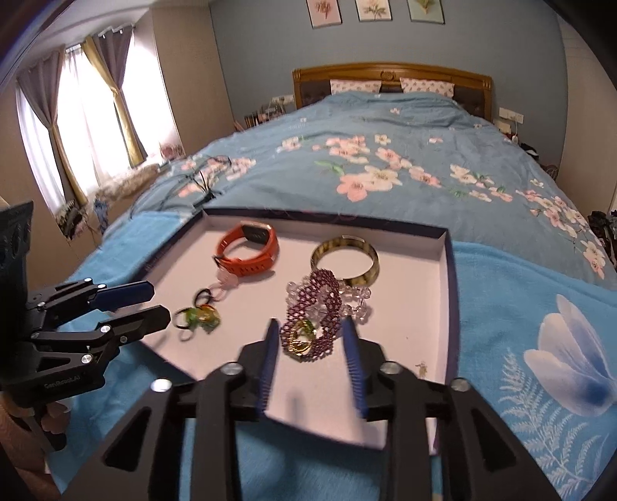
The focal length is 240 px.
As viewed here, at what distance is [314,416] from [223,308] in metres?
0.122

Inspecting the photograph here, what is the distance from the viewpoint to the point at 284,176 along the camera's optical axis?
49.8 centimetres

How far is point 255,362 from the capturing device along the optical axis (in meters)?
0.082

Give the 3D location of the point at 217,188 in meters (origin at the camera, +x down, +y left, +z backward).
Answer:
(-0.250, 0.295, -0.690)

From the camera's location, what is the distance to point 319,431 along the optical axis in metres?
0.119

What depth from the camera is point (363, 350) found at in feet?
0.292

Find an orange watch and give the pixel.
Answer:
(249,251)

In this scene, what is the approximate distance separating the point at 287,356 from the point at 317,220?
140 mm

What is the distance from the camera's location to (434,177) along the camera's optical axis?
0.516 m

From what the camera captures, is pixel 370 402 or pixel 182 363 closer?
pixel 370 402

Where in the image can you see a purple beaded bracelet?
(314,305)

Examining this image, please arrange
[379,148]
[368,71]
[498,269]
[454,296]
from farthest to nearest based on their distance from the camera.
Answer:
[368,71] → [379,148] → [498,269] → [454,296]

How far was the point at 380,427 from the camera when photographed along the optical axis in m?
0.115

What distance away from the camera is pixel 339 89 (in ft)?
5.150

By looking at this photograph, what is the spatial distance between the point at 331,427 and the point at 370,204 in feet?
1.211

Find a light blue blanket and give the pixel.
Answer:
[540,328]

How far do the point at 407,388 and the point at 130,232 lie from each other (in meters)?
0.487

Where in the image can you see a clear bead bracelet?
[359,301]

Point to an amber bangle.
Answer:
(345,256)

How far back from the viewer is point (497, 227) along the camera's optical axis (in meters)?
0.341

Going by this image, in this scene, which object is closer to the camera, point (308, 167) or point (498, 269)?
point (498, 269)

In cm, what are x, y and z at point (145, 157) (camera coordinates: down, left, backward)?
(-112.4, 169.0, -181.7)
